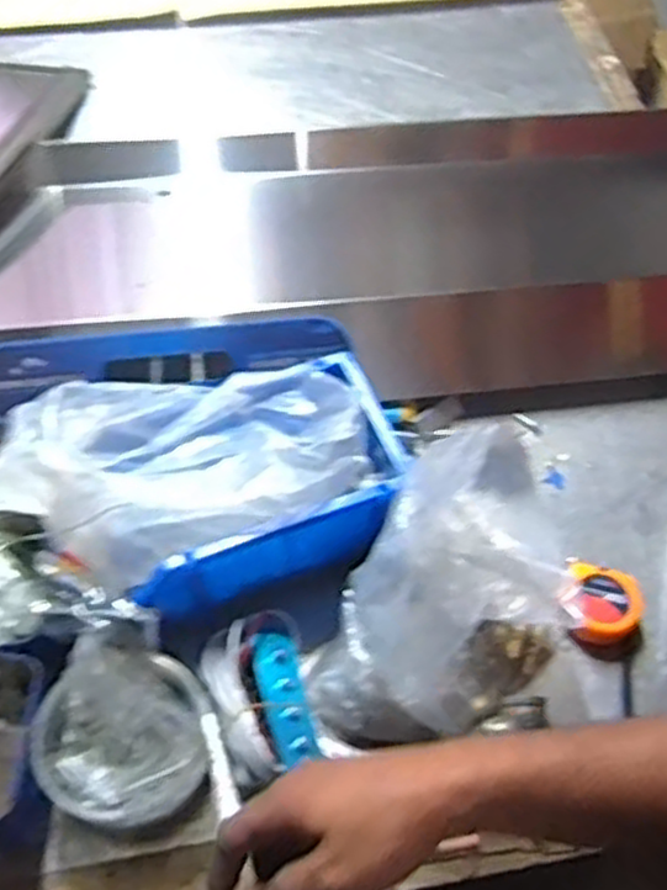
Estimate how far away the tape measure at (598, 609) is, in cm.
81.4
